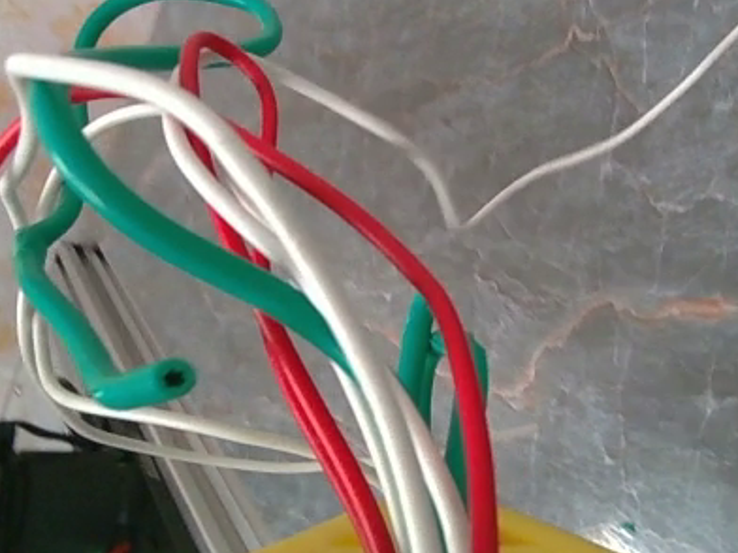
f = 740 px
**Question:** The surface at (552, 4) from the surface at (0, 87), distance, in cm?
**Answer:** Around 51.2 centimeters

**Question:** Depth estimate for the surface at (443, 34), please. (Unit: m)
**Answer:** Around 0.301 meters

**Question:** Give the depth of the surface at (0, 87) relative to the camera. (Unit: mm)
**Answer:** Around 613 millimeters

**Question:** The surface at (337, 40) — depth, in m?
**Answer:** Around 0.367 meters

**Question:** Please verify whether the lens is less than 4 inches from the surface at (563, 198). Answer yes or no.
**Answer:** No

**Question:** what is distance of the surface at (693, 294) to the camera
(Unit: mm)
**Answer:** Around 192 millimeters

